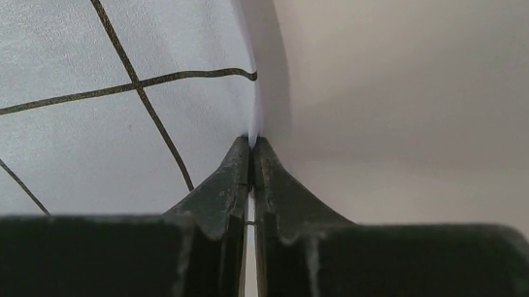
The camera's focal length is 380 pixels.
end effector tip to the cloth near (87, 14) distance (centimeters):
7.4
